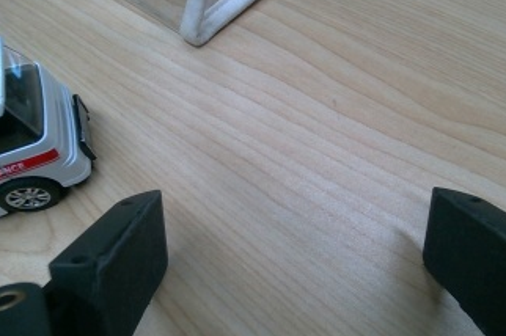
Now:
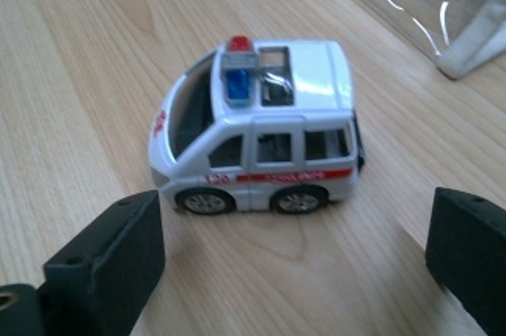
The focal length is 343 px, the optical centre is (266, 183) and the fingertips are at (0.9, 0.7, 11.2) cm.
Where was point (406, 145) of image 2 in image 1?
[152, 116]
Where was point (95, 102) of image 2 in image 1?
out of view
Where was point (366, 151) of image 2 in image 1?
[113, 131]
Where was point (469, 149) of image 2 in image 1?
[211, 105]
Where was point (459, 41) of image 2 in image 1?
[186, 11]
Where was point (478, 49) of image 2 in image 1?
[202, 13]
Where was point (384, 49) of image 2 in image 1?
[135, 34]
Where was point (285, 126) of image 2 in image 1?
out of view
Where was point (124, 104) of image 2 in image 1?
out of view
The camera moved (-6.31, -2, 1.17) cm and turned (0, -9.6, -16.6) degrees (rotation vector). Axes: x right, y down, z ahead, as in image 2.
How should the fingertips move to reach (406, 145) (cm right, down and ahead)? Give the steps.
Match in image 1: (152, 116)
Lens distortion: small
With the camera's turn undone = (152, 116) rotated by (0, 9.6, 16.6) degrees = (235, 98)
Shift in x = 235 - 406 = -171 px
Pixels from centre = 235 - 266 = -31 px
Depth = (focal length * move right - pixels from centre * move ahead) / shift = (343 * (-6.31) - (-31) * 1.17) / (-171) = (-2164.33 - (-36.27)) / (-171) = -2128.06 / (-171) = 12.4 cm
Right of the camera = (x - centre x) * depth / focal length = (406 - 266) * 12.4 / 343 = 5.1 cm
Down from the camera = (y - centre y) * depth / focal length = (145 - 183) * 12.4 / 343 = -1.4 cm
Offset = (right, down, depth) - fingertips = (5.1, -1.4, 12.4) - (0.9, 0.7, 11.2) = (4.2, -2.1, 1.2) cm
Between the fingers? no
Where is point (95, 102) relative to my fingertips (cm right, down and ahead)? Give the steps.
Match in image 1: out of view, so can't triangulate
Depth by eye ~ 13.4 cm
Right of the camera = (x - centre x) * depth / focal length = (95 - 266) * 13.4 / 343 = -6.7 cm
Down from the camera = (y - centre y) * depth / focal length = (102 - 183) * 13.4 / 343 = -3.2 cm
Offset = (right, down, depth) - fingertips = (-6.7, -3.2, 13.4) - (0.9, 0.7, 11.2) = (-7.6, -3.9, 2.2) cm
Between the fingers? no
